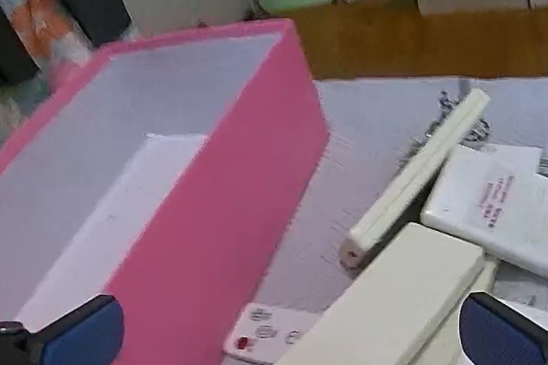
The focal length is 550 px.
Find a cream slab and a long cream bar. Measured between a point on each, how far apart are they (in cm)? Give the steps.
Cream slab: at (370, 332), depth ~ 26.3 cm
Long cream bar: at (417, 174), depth ~ 31.9 cm
Difference across the image ~ 8.7 cm
Depth difference = 31.9 - 26.3 = 5.6 cm
Distance = sqrt(difference across the image**2 + depth difference**2) = sqrt(8.7**2 + 5.6**2) = 10.3 cm
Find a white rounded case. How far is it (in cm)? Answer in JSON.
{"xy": [531, 219], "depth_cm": 28.7}
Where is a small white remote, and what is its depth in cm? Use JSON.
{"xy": [264, 332], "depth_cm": 32.0}
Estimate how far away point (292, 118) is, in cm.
38.9
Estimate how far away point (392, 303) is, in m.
0.274
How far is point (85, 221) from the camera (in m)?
0.466
